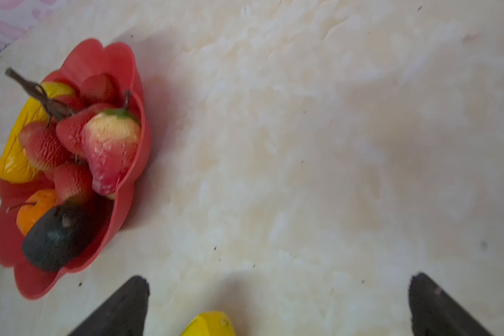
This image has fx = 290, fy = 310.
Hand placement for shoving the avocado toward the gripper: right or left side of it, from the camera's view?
left
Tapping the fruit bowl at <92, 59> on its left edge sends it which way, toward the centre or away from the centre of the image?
toward the centre
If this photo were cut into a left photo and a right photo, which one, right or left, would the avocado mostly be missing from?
right
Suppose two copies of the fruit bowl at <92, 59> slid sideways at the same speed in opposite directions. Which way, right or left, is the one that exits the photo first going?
left
